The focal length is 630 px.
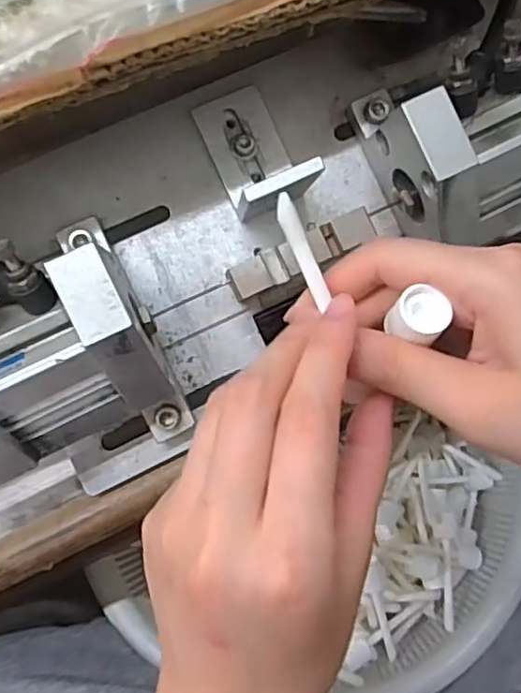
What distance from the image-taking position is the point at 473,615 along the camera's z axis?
1.564 ft

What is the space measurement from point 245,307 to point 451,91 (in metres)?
0.139

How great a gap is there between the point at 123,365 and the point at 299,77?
0.173 metres

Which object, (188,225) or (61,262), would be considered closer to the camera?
(61,262)

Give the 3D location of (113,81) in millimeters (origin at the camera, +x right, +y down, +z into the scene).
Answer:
(-53, -97, 225)

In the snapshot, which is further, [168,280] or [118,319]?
[168,280]

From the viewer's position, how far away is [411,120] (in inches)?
9.87

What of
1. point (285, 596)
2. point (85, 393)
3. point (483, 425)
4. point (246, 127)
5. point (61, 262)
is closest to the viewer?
point (285, 596)

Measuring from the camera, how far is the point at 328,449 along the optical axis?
183 mm

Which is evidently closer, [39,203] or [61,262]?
[61,262]

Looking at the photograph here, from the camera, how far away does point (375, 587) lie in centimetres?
47.8

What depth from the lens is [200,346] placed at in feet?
1.037

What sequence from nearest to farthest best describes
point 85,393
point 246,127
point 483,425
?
1. point 483,425
2. point 85,393
3. point 246,127

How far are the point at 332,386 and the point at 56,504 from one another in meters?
0.201

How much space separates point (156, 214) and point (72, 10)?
11.4cm

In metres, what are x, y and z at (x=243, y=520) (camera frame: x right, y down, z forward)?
(-0.005, 0.047, 0.178)

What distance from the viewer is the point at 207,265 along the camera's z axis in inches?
12.39

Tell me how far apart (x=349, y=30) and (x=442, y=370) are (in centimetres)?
20.2

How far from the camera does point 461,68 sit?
250 mm

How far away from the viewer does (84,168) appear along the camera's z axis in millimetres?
312

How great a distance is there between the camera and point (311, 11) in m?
0.229

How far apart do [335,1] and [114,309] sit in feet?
0.474

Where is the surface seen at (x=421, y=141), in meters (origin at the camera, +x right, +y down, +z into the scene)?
(0.066, -0.084, 0.251)
